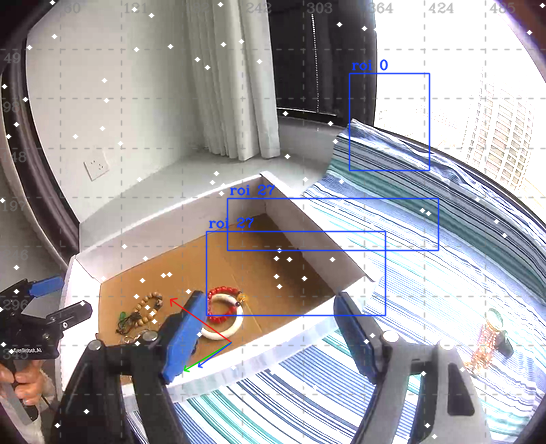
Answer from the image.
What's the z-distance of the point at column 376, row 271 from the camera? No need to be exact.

It's roughly 231 mm from the lens.

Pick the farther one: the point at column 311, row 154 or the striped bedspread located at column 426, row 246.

The point at column 311, row 154, I'd say.

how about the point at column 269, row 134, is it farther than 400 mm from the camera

Yes

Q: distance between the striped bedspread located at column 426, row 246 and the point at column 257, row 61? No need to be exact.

Roughly 686 mm.

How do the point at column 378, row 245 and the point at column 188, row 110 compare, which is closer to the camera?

The point at column 378, row 245, by the look of it.

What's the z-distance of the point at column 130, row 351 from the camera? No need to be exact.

The point at column 130, row 351 sits about 62 mm away.

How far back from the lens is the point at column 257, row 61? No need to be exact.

It's about 478 mm away.

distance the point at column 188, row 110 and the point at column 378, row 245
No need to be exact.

About 864 mm, straight-line.

